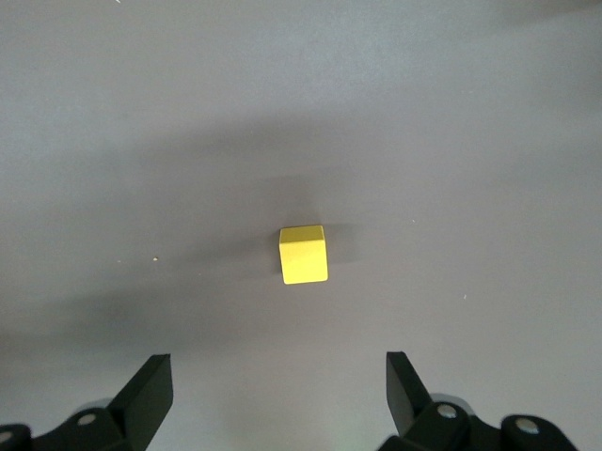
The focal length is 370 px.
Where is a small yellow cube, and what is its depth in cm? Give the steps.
Position in the image: (303, 255)
Edge pixels: (300, 227), (305, 283)
Size in pixels = √((305 - 300)² + (283 - 227)²) = 56 px
True size ≈ 6.4 cm
Depth = focal length × true size / size in pixels = 370 × 6.4 / 56 = 42.3 cm
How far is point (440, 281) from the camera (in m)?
0.457
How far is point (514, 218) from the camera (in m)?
0.427
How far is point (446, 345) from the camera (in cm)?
49.2
